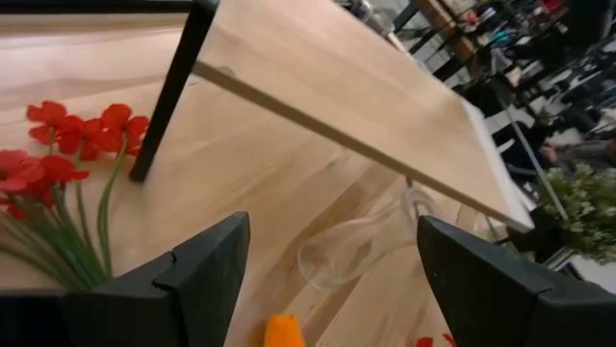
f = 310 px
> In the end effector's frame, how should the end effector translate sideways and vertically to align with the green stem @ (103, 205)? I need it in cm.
17.5 centimeters left, then 5.1 centimeters down
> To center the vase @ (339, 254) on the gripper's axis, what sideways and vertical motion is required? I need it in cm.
2.3 centimeters right, then 15.8 centimeters down
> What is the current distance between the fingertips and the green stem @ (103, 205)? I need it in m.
approx. 0.221 meters
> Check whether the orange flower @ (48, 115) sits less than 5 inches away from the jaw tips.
no
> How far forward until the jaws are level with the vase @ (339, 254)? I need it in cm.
approx. 21.8 centimeters
